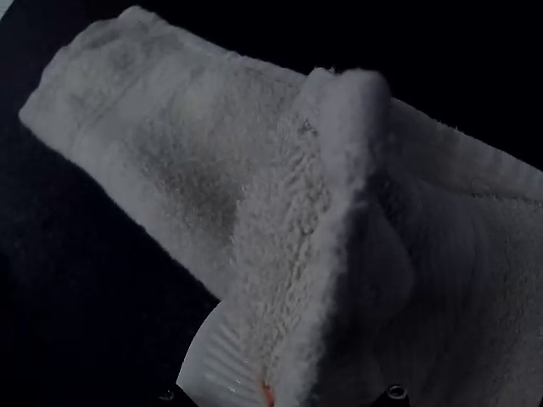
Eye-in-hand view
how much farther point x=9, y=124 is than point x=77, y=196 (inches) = 2
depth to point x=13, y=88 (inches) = 13
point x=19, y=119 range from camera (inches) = 12
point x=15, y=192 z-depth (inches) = 11
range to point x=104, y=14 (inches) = 12
